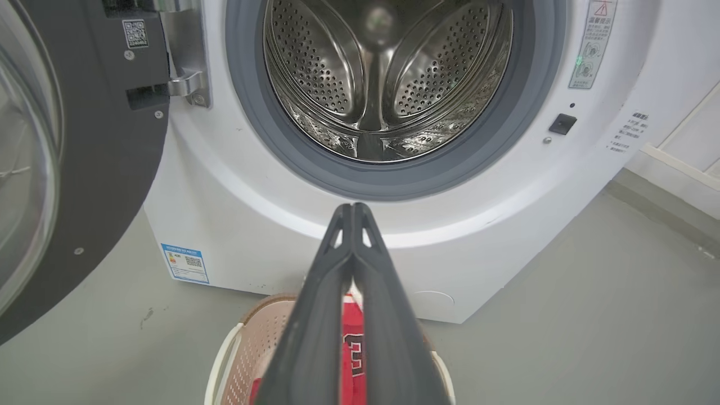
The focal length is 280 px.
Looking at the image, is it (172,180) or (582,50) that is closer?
(582,50)

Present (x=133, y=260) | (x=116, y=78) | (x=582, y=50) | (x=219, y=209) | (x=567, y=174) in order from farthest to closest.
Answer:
(x=133, y=260), (x=219, y=209), (x=567, y=174), (x=582, y=50), (x=116, y=78)

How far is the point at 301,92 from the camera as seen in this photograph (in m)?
0.711

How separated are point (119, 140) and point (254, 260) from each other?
0.292m

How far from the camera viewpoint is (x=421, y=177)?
1.269 feet

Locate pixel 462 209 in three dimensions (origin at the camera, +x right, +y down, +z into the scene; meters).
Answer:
(0.153, 0.022, 0.404)

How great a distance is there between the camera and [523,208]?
0.370 metres

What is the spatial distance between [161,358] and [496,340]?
0.679 m

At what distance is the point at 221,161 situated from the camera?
374 millimetres

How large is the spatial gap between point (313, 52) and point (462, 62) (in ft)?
1.167

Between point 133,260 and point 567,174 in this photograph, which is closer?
point 567,174

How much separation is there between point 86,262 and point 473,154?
0.455m

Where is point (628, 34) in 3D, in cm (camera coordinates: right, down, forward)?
(25.7, -15.3, 24.5)

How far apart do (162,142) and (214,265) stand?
0.966 ft

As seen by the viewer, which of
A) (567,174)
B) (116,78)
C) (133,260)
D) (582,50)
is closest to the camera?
(116,78)

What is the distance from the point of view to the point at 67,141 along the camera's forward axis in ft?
0.699

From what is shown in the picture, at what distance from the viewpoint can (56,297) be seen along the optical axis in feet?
0.857

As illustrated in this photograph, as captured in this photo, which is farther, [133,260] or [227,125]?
[133,260]

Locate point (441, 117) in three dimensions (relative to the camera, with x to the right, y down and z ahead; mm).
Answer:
(212, -197, 700)

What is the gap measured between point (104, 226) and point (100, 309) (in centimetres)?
37.1

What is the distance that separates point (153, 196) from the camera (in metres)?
0.400

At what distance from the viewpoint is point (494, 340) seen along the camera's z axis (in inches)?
24.30

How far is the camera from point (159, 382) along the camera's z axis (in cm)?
44.1
